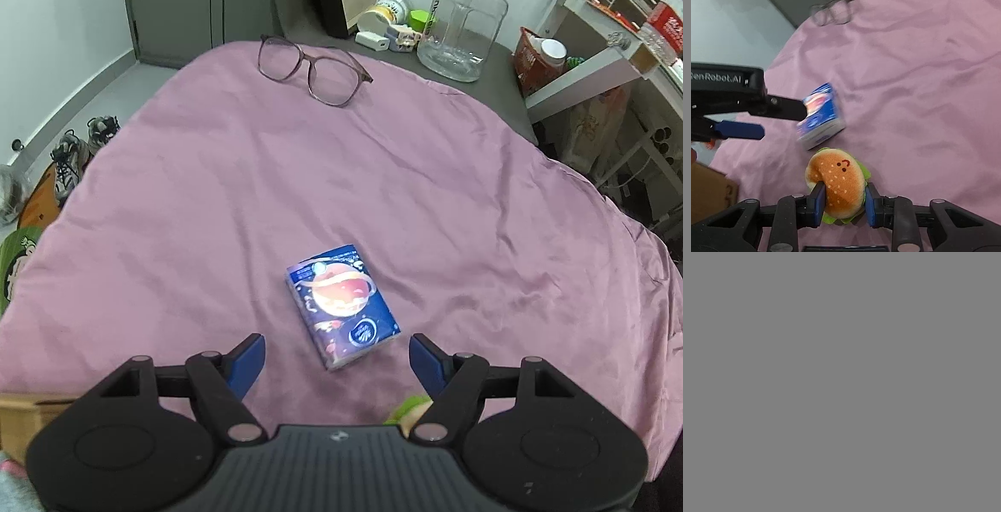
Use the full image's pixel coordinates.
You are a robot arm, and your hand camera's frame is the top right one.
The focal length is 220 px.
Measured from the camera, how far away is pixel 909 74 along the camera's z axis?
0.687ft

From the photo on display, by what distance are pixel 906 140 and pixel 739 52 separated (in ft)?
4.426

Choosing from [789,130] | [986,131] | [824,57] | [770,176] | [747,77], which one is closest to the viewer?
[747,77]

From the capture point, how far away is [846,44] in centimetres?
30.6

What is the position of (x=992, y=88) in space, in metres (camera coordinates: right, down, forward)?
(0.120, -0.032, 0.147)

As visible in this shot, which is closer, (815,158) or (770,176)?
(815,158)

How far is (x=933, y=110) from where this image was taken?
17.2cm

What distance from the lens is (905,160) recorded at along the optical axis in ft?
0.534

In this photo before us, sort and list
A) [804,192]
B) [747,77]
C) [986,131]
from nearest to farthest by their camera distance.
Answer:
[747,77]
[986,131]
[804,192]

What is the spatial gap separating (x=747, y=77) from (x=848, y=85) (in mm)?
156

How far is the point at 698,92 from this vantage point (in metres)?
0.101

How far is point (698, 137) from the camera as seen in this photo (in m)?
0.173

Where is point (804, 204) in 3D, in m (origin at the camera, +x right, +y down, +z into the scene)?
(-0.020, 0.038, 0.100)

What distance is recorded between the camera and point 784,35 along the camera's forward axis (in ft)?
4.651

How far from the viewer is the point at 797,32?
466 millimetres

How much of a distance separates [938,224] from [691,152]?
176 millimetres

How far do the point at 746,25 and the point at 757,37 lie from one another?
0.113m

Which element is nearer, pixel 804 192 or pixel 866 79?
pixel 804 192

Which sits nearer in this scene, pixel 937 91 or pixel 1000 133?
pixel 1000 133

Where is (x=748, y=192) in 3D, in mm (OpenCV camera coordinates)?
(-133, 90, 265)

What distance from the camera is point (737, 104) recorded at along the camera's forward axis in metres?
0.126

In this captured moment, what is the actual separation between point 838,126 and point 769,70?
0.943ft
